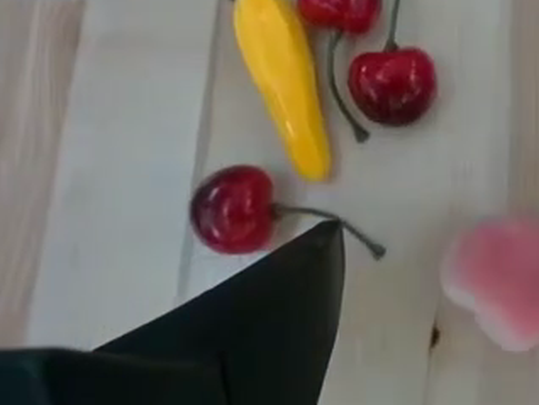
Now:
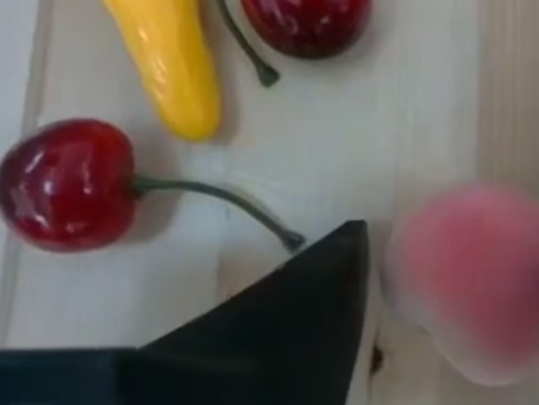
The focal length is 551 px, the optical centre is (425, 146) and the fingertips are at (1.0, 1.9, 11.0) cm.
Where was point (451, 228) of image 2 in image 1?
[488, 243]
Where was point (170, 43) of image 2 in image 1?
[301, 115]
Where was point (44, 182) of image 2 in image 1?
[223, 207]
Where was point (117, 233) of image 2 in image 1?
[262, 242]
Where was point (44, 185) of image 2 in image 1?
[223, 209]
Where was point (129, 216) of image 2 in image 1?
[270, 231]
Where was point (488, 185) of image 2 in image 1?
[516, 216]
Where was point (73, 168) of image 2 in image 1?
[240, 198]
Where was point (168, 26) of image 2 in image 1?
[300, 103]
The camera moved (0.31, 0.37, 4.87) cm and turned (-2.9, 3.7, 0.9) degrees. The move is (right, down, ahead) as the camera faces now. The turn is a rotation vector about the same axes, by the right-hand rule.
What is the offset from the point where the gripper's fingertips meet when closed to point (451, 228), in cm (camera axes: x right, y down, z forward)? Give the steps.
Match in image 1: (488, 243)
Lens distortion: small
With the camera's turn undone = (488, 243) rotated by (2.9, -3.7, -0.9) degrees = (453, 213)
Shift in y = 213 - 228 = -15 px
Pixels from centre = 213 - 146 = 67 px
Depth = (focal length · move down - pixels from centre · move ahead) / shift = (551 · 0.37 - 67 · 4.87) / (-15) = (203.87 - 326.29) / (-15) = -122.42 / (-15) = 8.2 cm
Right of the camera = (x - centre x) · depth / focal length = (451 - 425) · 8.2 / 551 = 0.4 cm
Down from the camera = (y - centre y) · depth / focal length = (228 - 146) · 8.2 / 551 = 1.2 cm
From the fingertips = (right, down, depth) - fingertips = (0.4, 1.2, 8.2) - (1.0, 1.9, 11.0) = (-0.6, -0.7, -2.8) cm
Between the fingers? maybe
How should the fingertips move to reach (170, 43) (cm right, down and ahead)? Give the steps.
Match in image 1: (301, 115)
Lens distortion: small
With the camera's turn undone = (301, 115) rotated by (2.9, -3.7, -0.9) degrees = (262, 88)
Shift in x = 262 - 170 = 92 px
Pixels from centre = 262 - 425 = -163 px
Depth = (focal length · move right - pixels from centre · move ahead) / shift = (551 · 0.31 - (-163) · 4.87) / 92 = (170.81 - (-793.81)) / 92 = 964.62 / 92 = 10.5 cm
Right of the camera = (x - centre x) · depth / focal length = (170 - 425) · 10.5 / 551 = -4.9 cm
Down from the camera = (y - centre y) · depth / focal length = (43 - 146) · 10.5 / 551 = -2.0 cm
From the fingertips = (right, down, depth) - fingertips = (-4.9, -2.0, 10.5) - (1.0, 1.9, 11.0) = (-5.9, -3.9, -0.5) cm
Between the fingers? no
